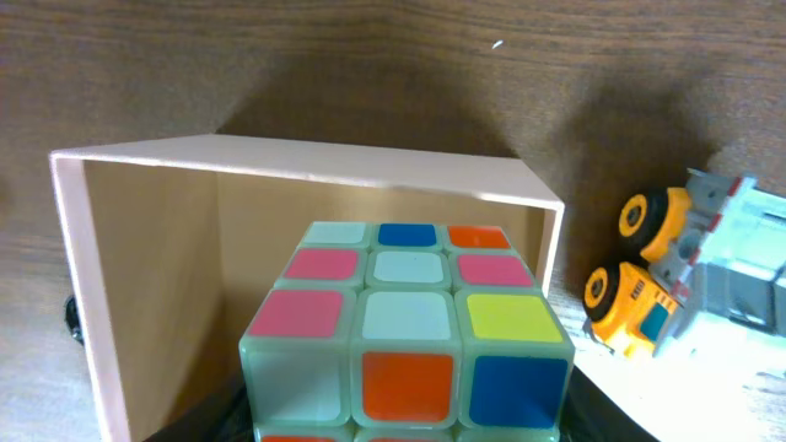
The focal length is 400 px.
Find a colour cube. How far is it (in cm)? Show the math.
Pixel: (520, 350)
Edges: (463, 359), (572, 359)
Apparent size = 572 - 463 = 109 px
Real size ≈ 1.8 cm
Depth = focal length × real size / apparent size = 400 × 1.8 / 109 = 6.6 cm
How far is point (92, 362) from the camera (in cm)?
17.8
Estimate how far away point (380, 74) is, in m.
0.22
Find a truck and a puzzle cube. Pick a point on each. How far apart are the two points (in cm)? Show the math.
Truck: pixel (689, 302), depth ≈ 15.5 cm
Puzzle cube: pixel (405, 364), depth ≈ 6.7 cm
Offset across the image ≈ 11.5 cm
Depth offset = 15.5 - 6.7 = 8.8 cm
Distance = √(offset across the image² + depth offset²) = √(11.5² + 8.8²) = 14.5 cm
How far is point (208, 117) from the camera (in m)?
0.25
